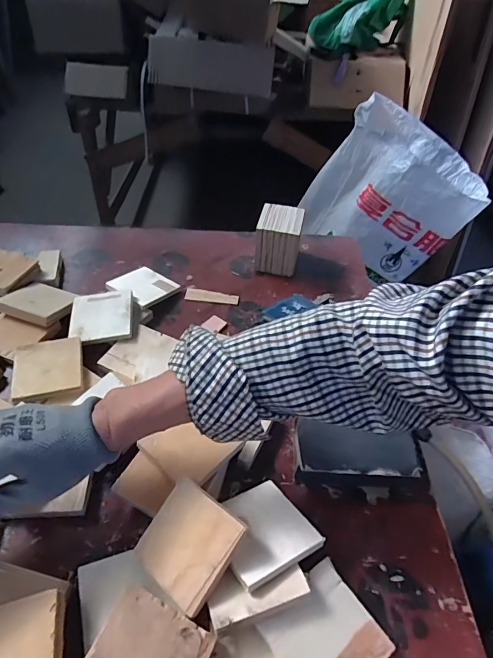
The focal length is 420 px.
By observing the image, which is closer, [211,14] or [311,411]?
[311,411]

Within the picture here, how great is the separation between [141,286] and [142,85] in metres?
0.909

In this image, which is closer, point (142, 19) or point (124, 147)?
point (142, 19)

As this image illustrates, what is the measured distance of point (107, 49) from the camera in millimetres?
1222

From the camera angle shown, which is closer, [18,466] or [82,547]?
[18,466]

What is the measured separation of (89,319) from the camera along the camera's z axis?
621 millimetres

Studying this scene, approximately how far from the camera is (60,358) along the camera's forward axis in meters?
0.561

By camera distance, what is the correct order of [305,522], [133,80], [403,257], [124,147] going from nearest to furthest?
[305,522] < [403,257] < [133,80] < [124,147]

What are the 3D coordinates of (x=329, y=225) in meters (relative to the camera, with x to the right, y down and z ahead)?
(0.256, -0.320, 1.305)

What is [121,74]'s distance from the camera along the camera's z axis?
51.06 inches

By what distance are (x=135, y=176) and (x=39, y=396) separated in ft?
4.181

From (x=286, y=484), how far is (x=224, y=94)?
123.2cm

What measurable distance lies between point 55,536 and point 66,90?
4.213 ft

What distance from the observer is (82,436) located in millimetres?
366

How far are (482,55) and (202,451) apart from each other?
148.9 cm

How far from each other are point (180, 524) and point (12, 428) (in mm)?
177

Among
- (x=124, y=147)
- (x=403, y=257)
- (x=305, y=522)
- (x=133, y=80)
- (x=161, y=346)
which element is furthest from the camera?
(x=124, y=147)

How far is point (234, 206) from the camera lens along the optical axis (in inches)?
70.15

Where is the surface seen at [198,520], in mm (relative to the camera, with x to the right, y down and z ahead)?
(-46, 183, 400)

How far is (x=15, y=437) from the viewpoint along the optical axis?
34.9 cm

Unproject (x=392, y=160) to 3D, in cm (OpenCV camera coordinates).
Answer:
(36.5, -42.1, 105.8)

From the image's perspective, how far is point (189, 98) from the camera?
1327 millimetres

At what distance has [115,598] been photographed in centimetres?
37.1
